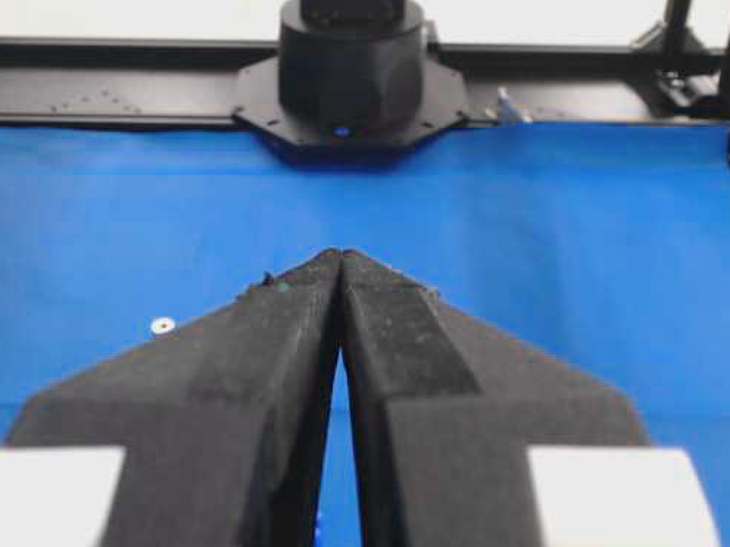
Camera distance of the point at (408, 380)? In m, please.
0.072
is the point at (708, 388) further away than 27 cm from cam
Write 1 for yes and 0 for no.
1
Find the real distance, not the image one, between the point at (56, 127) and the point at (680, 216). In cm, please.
49.4
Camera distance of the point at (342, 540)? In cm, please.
46.0
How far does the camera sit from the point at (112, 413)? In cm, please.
6.2
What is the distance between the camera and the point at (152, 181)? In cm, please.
69.7
